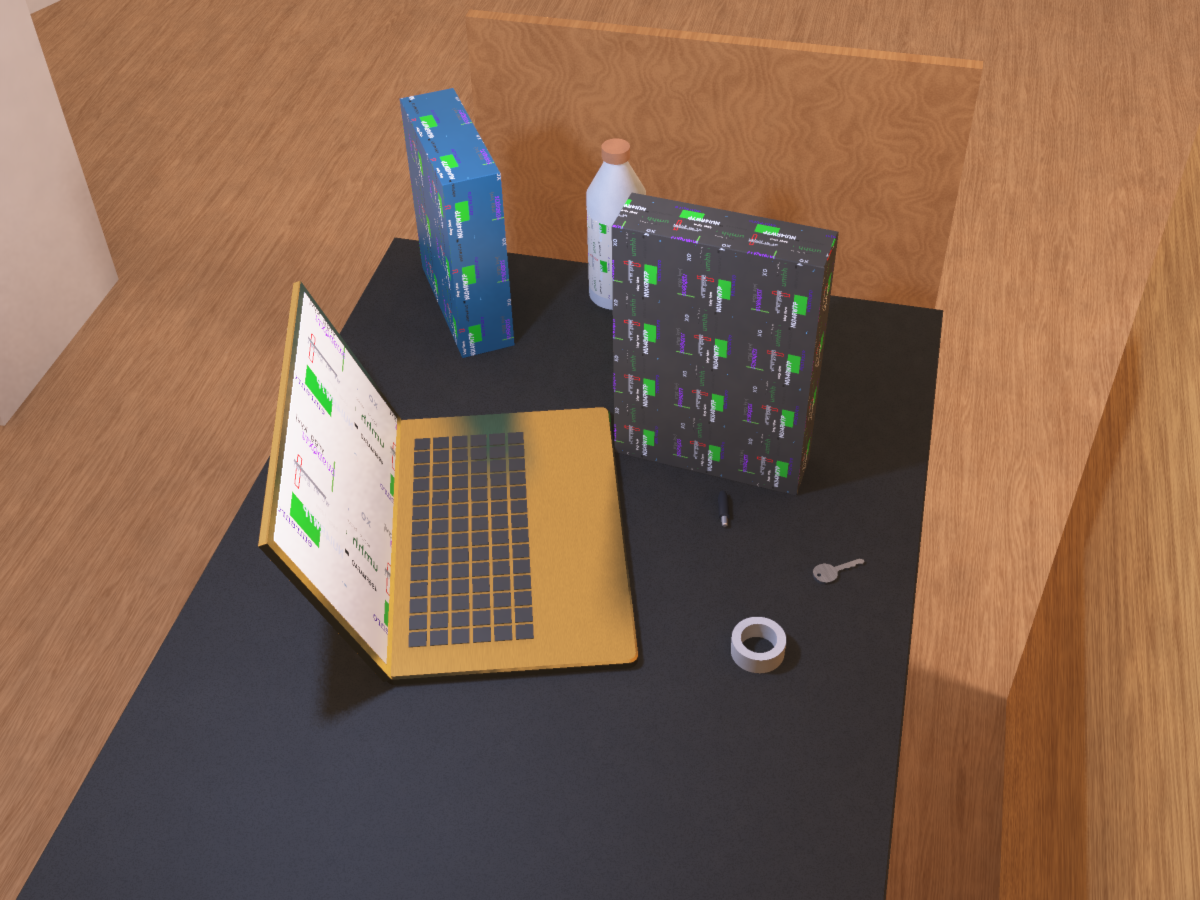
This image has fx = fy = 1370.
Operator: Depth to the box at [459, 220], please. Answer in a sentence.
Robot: The box at [459, 220] sits about 1.38 metres away.
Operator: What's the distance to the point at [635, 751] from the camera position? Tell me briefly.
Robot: 1.15 metres or so.
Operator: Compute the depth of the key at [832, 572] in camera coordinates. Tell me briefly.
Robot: Depth: 1.28 metres.
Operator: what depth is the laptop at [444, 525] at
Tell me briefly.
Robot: Somewhere near 1.31 metres.
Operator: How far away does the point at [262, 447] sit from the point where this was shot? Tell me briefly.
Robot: Looks like 2.43 metres.
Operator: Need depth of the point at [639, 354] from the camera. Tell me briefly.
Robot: 1.29 metres from the camera.
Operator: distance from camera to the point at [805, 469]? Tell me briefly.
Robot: Maybe 1.37 metres.
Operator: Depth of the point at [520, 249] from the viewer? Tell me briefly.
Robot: Roughly 2.09 metres from the viewpoint.
